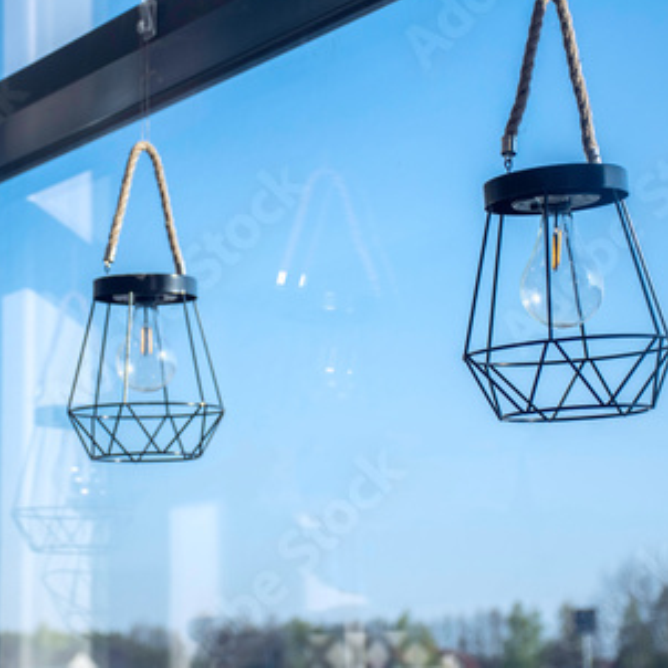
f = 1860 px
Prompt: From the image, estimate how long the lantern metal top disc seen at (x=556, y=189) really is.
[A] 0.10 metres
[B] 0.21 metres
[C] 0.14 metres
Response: [A] 0.10 metres

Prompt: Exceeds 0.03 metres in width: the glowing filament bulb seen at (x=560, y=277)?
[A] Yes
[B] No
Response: [A] Yes

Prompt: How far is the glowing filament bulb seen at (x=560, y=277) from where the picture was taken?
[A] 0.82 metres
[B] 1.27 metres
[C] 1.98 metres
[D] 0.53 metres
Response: [B] 1.27 metres

